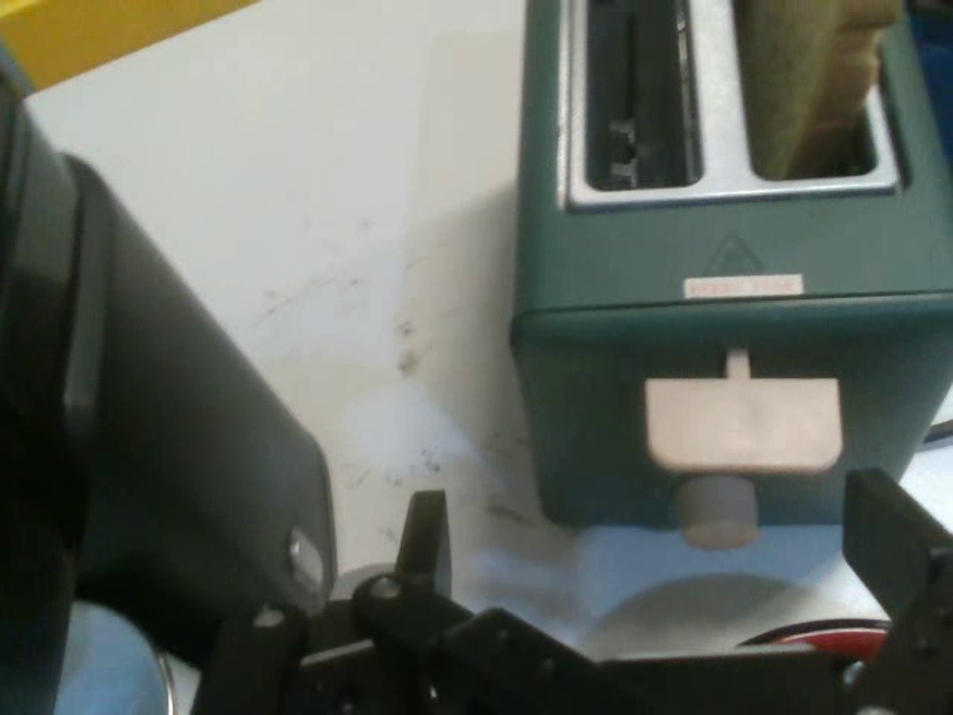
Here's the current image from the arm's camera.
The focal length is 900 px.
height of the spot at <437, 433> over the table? 0 millimetres
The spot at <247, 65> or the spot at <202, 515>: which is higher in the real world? the spot at <202, 515>
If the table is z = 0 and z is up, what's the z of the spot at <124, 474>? 169 millimetres
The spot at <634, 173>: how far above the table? 65 millimetres
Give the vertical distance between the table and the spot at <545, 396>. 120 millimetres
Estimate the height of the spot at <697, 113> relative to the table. 156 millimetres
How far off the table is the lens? 365 millimetres
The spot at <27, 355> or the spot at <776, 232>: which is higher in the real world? the spot at <27, 355>
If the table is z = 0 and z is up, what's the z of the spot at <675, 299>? 157 millimetres
